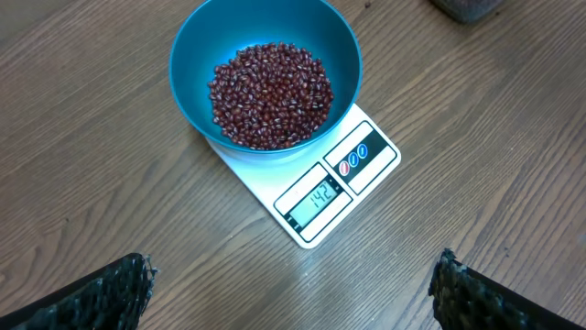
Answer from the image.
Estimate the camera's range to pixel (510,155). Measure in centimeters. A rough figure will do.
~35cm

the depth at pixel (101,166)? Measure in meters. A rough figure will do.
~0.33m

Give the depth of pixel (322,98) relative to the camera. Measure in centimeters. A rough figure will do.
~30cm

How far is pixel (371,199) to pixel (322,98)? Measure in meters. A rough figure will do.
~0.12m

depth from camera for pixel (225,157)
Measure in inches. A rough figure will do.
~12in

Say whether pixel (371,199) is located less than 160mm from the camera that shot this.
No

